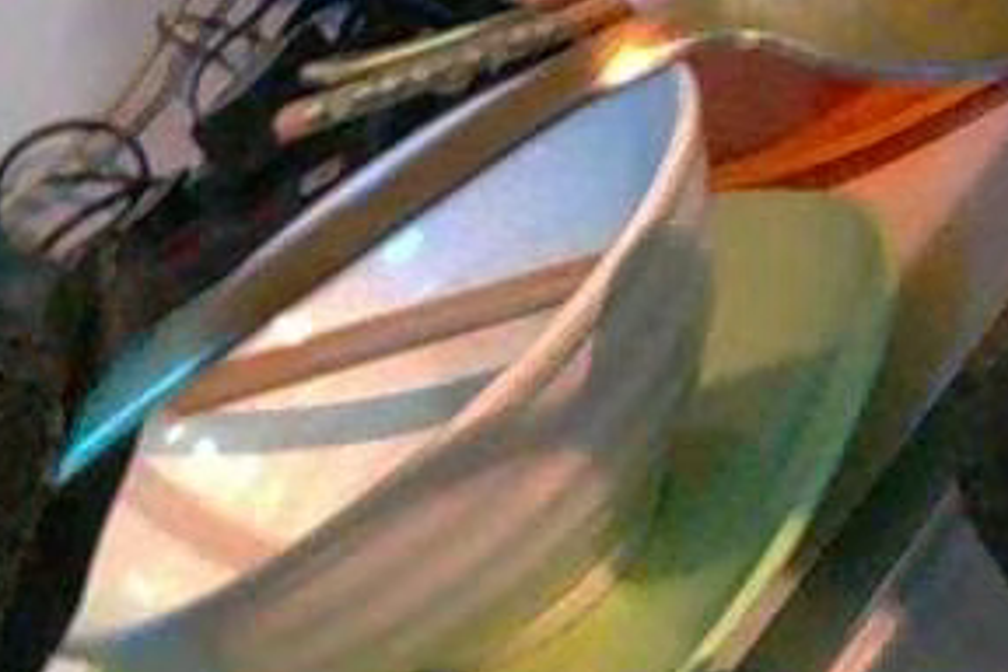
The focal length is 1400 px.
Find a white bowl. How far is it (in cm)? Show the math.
Location: (348, 537)
Edges: (148, 670), (704, 262)
Apparent size = √((704 - 148)² + (670 - 262)²) = 690 px
True size ≈ 11.1 cm
Distance from the camera = focal length · true size / apparent size = 1400 · 11.1 / 690 = 22.5 cm
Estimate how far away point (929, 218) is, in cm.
28.6
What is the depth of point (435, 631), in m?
0.23
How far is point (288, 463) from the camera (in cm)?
31.2
